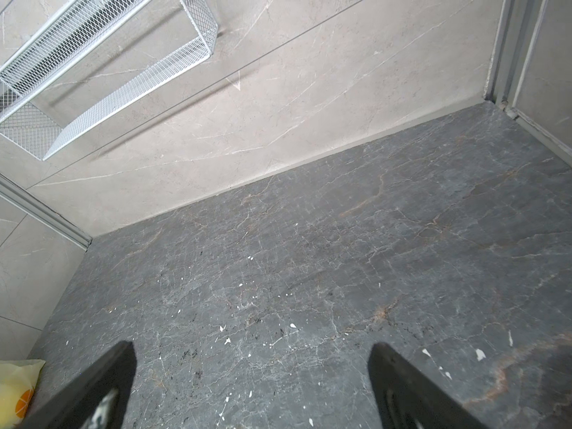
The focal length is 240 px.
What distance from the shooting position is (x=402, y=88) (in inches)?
19.85

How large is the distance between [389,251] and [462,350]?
13.1 centimetres

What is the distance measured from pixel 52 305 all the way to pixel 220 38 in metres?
0.871

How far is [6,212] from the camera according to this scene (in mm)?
599

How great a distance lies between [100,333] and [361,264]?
561mm

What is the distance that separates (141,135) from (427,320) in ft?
2.073

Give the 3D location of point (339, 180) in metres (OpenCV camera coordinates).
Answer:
(0.102, -0.064, 0.502)

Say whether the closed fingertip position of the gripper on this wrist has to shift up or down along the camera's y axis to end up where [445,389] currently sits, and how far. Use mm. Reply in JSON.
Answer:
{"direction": "down", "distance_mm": 119}

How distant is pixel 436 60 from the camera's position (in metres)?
0.476

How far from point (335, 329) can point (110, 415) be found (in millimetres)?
307

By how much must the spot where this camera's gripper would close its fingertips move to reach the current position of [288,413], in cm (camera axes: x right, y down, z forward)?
(1.6, 18.0, 20.6)

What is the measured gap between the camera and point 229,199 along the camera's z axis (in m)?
0.599

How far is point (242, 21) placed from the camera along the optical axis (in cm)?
40.2

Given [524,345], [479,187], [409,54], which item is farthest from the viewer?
[409,54]

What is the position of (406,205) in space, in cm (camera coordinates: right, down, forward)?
(19.0, -1.4, 41.9)

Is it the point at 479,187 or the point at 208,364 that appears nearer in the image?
the point at 208,364

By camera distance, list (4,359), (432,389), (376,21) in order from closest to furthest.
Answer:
(432,389) < (376,21) < (4,359)

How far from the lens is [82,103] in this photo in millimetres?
470

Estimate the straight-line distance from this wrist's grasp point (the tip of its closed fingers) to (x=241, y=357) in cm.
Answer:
30.9

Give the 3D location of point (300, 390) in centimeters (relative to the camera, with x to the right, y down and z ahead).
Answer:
(1.6, 20.9, 30.9)

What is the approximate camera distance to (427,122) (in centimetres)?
51.0

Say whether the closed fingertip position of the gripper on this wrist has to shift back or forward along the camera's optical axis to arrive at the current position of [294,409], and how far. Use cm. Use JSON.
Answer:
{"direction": "forward", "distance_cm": 20.7}

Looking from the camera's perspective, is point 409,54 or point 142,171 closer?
point 409,54

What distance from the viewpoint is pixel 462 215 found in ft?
1.245

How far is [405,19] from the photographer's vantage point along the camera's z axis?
0.426 m

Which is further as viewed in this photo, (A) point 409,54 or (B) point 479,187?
(A) point 409,54

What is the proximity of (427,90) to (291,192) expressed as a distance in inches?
12.55
